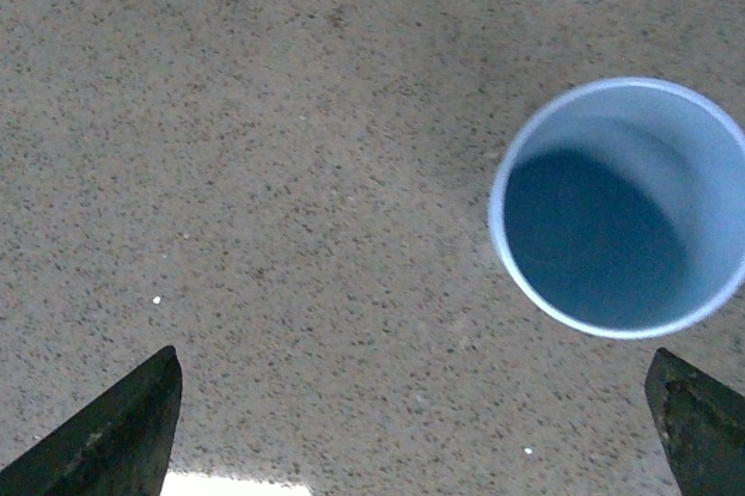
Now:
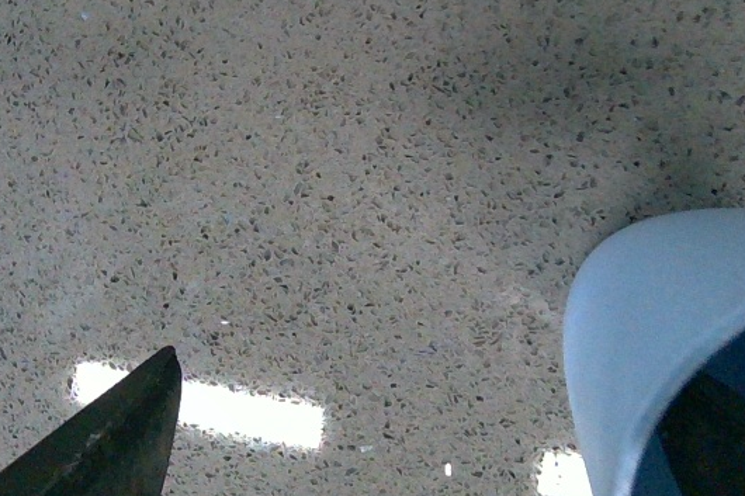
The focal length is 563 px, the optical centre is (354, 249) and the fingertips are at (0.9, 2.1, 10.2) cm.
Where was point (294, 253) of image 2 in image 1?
[316, 207]
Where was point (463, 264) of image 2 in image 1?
[427, 202]
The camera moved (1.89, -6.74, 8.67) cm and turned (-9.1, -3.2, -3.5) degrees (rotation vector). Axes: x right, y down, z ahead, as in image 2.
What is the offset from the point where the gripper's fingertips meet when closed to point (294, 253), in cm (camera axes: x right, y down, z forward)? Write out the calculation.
In image 1: (316, 207)
Lens distortion: small
With the camera's turn undone = (316, 207) rotated by (9.1, 3.2, 3.5) degrees = (352, 114)
Disparity in y = 114 − 253 = -139 px
Pixels from centre = 114 − 249 = -135 px
Depth = (focal length × move down − pixels from centre × move ahead) / disparity = (563 × (-6.74) − (-135) × 8.67) / (-139) = (-3794.62 − (-1170.45)) / (-139) = -2624.17 / (-139) = 18.9 cm
Right of the camera = (x − centre x) × depth / focal length = (294 − 354) × 18.9 / 563 = -2.0 cm
Down from the camera = (y − centre y) × depth / focal length = (253 − 249) × 18.9 / 563 = 0.1 cm
From the fingertips = (right, down, depth) − fingertips = (-2.0, 0.1, 18.9) − (0.9, 2.1, 10.2) = (-2.9, -2.0, 8.7) cm
Between the fingers? no
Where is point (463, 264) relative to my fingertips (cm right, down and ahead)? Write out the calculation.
In image 1: (427, 202)
Lens distortion: small
With the camera's turn undone = (427, 202) rotated by (9.1, 3.2, 3.5) degrees = (467, 115)
Disparity in y = 115 − 264 = -149 px
Pixels from centre = 115 − 249 = -134 px
Depth = (focal length × move down − pixels from centre × move ahead) / disparity = (563 × (-6.74) − (-134) × 8.67) / (-149) = (-3794.62 − (-1161.78)) / (-149) = -2632.84 / (-149) = 17.7 cm
Right of the camera = (x − centre x) × depth / focal length = (463 − 354) × 17.7 / 563 = 3.4 cm
Down from the camera = (y − centre y) × depth / focal length = (264 − 249) × 17.7 / 563 = 0.5 cm
From the fingertips = (right, down, depth) − fingertips = (3.4, 0.5, 17.7) − (0.9, 2.1, 10.2) = (2.5, -1.6, 7.5) cm
Between the fingers? no
